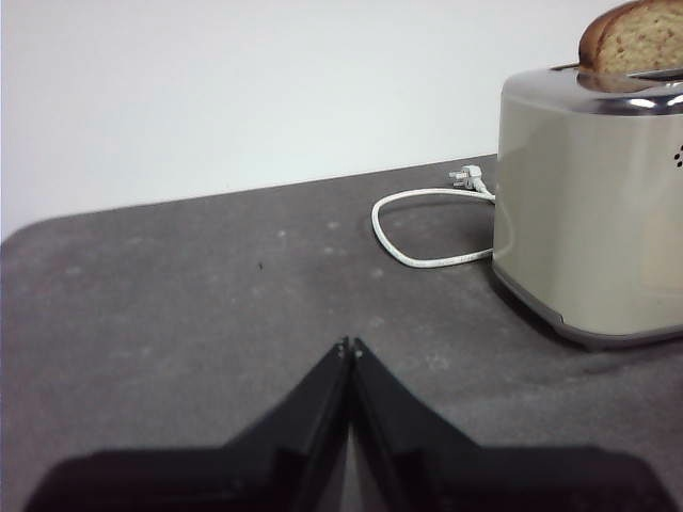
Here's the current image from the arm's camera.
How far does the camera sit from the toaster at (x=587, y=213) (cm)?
30.7 centimetres
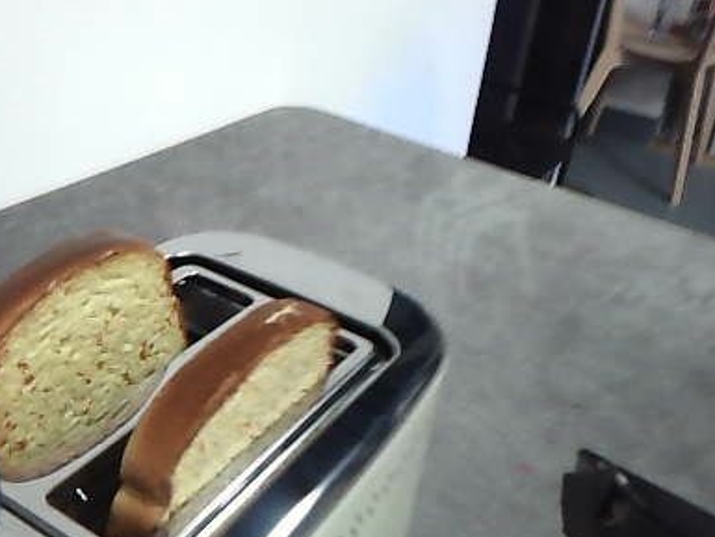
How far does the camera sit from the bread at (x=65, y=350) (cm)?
29.4 centimetres
